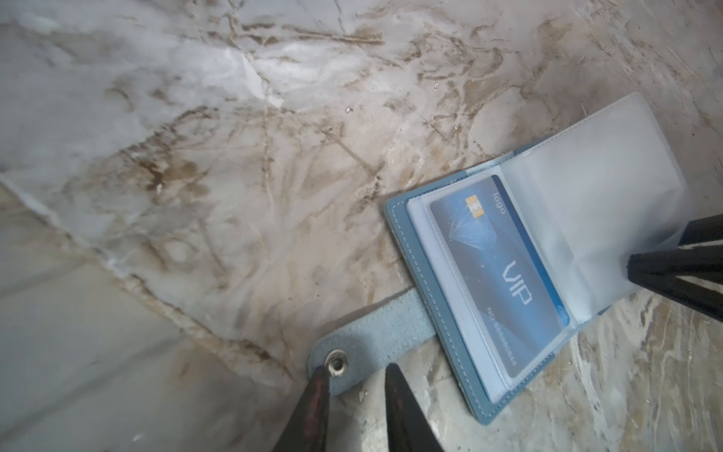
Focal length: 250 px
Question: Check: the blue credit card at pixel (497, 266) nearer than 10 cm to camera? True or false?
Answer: false

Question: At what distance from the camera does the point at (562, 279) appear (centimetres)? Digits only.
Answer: 14.0

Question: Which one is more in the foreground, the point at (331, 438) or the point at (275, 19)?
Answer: point at (331, 438)

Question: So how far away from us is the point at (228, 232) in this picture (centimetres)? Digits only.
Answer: 10.3

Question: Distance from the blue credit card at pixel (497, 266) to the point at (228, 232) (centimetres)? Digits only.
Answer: 12.8

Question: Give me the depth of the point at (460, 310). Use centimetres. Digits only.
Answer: 11.8

